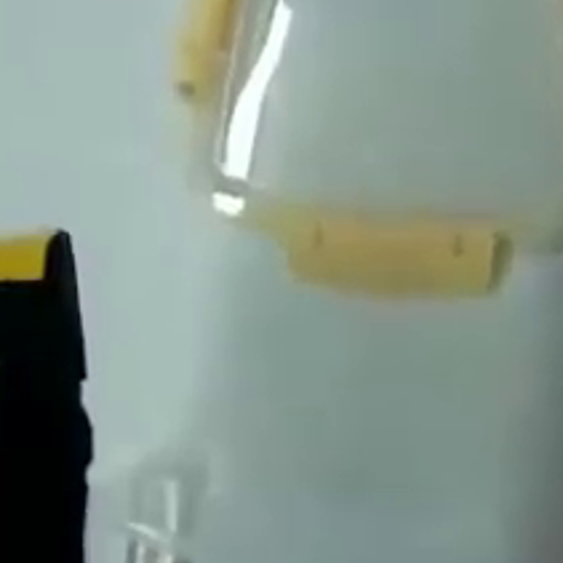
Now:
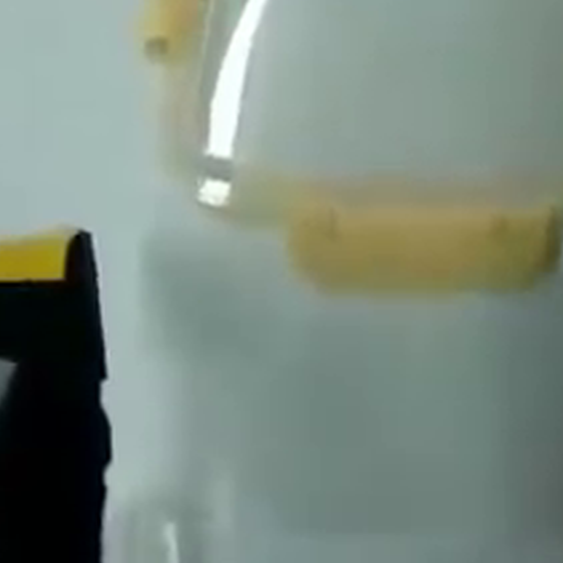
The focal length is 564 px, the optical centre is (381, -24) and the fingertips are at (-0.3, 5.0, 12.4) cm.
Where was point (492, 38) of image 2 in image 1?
[463, 90]
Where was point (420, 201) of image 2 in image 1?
[395, 222]
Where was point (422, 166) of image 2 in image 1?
[398, 194]
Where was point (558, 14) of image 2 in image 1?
[521, 71]
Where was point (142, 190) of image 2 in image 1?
[167, 206]
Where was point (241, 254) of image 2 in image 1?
[248, 262]
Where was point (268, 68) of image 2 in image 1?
[278, 108]
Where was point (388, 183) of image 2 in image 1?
[370, 206]
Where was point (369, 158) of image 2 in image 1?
[356, 185]
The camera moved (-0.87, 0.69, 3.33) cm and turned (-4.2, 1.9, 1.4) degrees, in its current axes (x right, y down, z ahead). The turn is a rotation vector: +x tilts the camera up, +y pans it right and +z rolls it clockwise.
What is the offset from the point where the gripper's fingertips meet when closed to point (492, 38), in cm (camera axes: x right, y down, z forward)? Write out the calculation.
Match in image 1: (463, 90)
Lens distortion: small
Without the rotation = (463, 90) rotated by (4.2, -1.9, -1.4) degrees = (445, 45)
Parallax in x = 445 - 492 = -47 px
Pixels from centre = 445 - 381 = 64 px
Depth = (focal length × move right - pixels from centre × move ahead) / parallax = (564 × (-0.87) - 64 × 3.33) / (-47) = (-490.68 - 213.12) / (-47) = -703.8 / (-47) = 15.0 cm
Right of the camera = (x - centre x) × depth / focal length = (492 - 381) × 15.0 / 564 = 3.0 cm
Down from the camera = (y - centre y) × depth / focal length = (38 - (-24)) × 15.0 / 564 = 1.6 cm
Offset = (right, down, depth) - fingertips = (3.0, 1.6, 15.0) - (-0.3, 5.0, 12.4) = (3.3, -3.4, 2.6) cm
If I closed now, would that point be between the fingertips? no
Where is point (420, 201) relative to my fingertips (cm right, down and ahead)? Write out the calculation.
Match in image 1: (395, 222)
Lens distortion: significant, but it mostly cancels in the depth
Without the rotation = (395, 222) rotated by (4.2, -1.9, -1.4) degrees = (381, 174)
Parallax in x = 381 - 420 = -39 px
Pixels from centre = 381 - 381 = 0 px
Depth = (focal length × move right - pixels from centre × move ahead) / parallax = (564 × (-0.87) - 0 × 3.33) / (-39) = (-490.68 - 0) / (-39) = -490.68 / (-39) = 12.6 cm
Right of the camera ≈ 0.9 cm
Down from the camera ≈ 5.3 cm
Offset = (right, down, depth) - fingertips = (0.9, 5.3, 12.6) - (-0.3, 5.0, 12.4) = (1.2, 0.3, 0.2) cm
If I closed now, would that point be between the fingertips? yes
